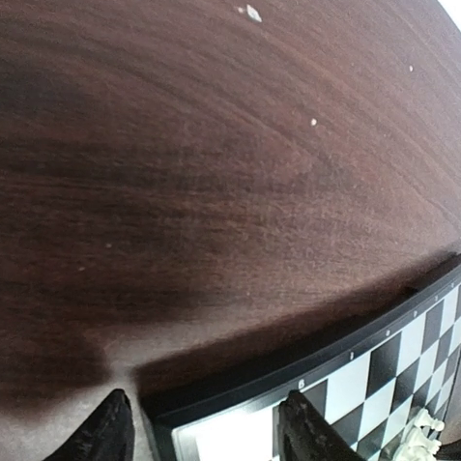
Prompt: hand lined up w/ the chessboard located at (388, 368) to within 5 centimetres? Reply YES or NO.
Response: NO

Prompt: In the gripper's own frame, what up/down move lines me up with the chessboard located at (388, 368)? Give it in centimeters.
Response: 4.2 centimetres down

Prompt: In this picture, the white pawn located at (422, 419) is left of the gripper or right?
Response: right

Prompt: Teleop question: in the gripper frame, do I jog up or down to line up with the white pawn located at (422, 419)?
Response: down

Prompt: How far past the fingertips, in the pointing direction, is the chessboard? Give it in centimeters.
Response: 4.7 centimetres

